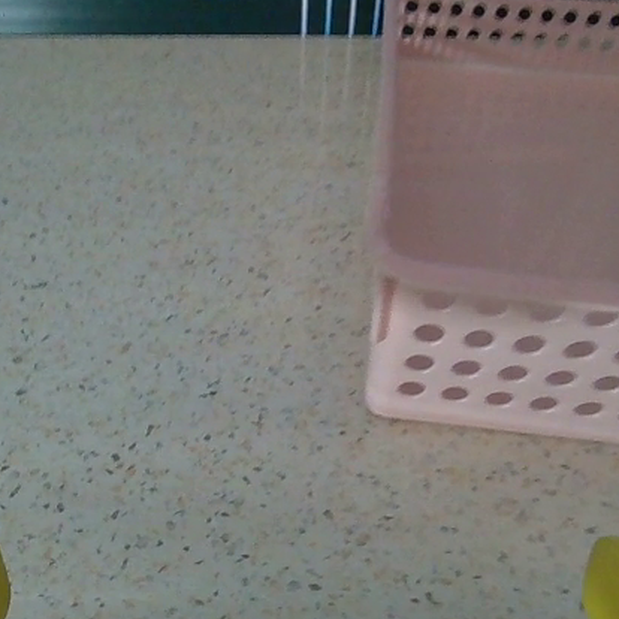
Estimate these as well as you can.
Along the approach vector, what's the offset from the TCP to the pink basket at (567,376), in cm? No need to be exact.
About 9cm.
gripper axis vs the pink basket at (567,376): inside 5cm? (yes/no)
No
